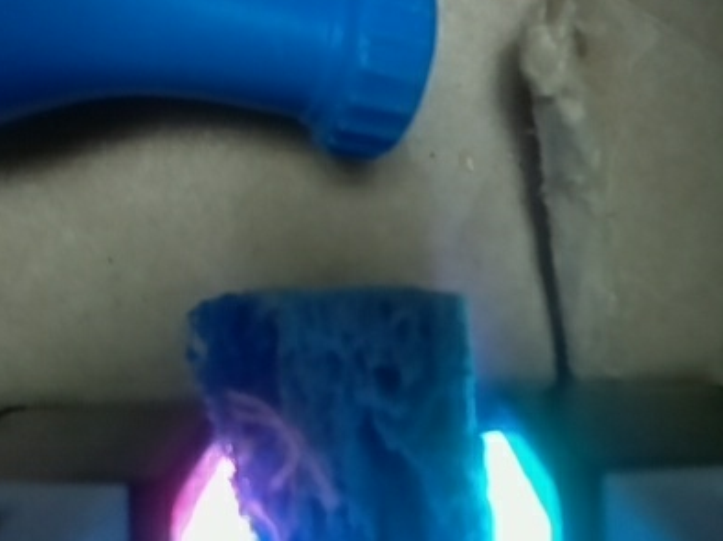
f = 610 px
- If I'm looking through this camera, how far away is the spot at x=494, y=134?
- Estimated at 6.4 cm.
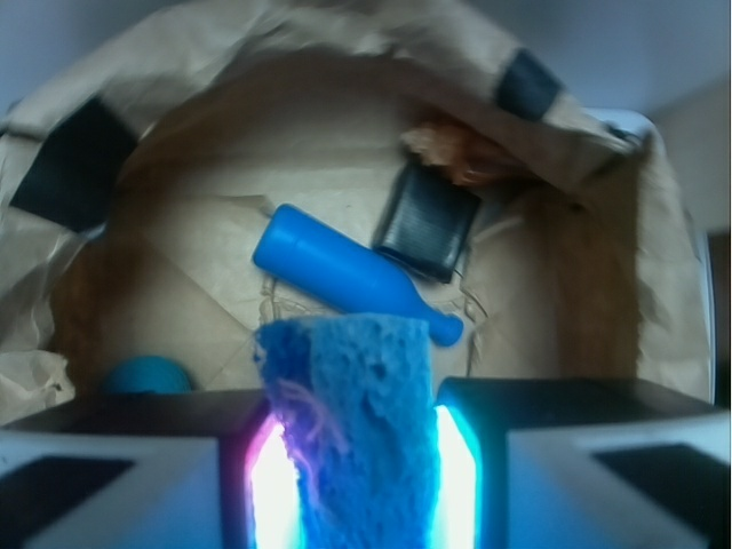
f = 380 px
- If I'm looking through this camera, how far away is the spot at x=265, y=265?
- Estimated at 17.2 cm.
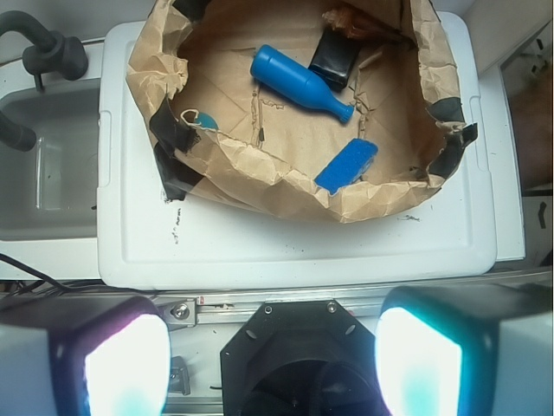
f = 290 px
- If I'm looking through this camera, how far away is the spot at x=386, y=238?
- Estimated at 28.6 cm.
